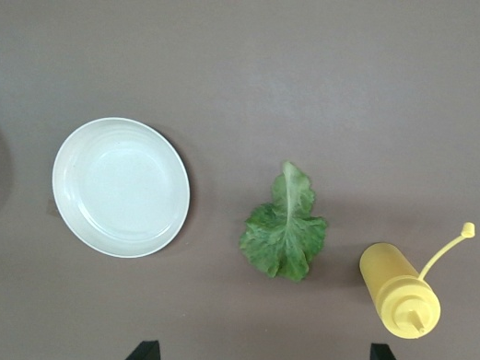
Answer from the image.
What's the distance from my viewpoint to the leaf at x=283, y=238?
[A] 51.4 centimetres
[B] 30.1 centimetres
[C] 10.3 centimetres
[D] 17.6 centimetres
[A]
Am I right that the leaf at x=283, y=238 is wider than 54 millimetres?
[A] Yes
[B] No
[A]
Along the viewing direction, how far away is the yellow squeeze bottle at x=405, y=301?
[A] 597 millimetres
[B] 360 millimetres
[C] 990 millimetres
[B]
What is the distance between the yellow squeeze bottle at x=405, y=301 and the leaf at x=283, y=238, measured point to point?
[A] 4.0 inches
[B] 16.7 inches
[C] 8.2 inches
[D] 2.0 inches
[C]
